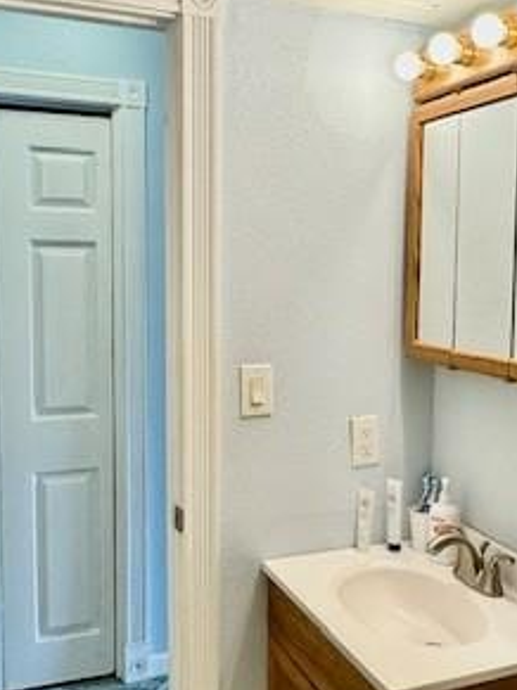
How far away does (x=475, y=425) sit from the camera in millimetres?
1918

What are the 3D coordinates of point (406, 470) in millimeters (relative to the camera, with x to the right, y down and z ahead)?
(398, 335, 2091)

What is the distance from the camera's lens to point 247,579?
76.6 inches

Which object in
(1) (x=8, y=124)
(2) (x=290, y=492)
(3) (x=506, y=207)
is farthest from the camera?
(1) (x=8, y=124)

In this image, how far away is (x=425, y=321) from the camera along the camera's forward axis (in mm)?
1930

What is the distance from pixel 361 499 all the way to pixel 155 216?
4.42ft

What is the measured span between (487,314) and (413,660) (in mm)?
728

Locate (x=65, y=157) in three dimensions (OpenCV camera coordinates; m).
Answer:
(-0.66, -0.64, 2.75)

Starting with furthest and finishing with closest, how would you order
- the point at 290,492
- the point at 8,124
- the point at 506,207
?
the point at 8,124 > the point at 290,492 > the point at 506,207

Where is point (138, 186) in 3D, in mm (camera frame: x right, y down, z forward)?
(-414, -558, 2802)

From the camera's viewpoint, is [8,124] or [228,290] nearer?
[228,290]

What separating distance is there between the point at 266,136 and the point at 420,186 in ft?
1.32

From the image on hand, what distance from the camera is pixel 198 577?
1.89 meters

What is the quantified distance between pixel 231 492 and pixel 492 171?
0.95 metres

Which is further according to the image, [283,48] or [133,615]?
[133,615]

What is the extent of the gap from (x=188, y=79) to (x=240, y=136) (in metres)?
0.17

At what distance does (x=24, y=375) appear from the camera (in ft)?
9.15

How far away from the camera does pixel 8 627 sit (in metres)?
2.86

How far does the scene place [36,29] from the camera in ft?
8.63

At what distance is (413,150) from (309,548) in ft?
3.38

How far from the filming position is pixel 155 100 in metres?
2.80

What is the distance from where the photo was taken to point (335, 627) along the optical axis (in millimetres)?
1579
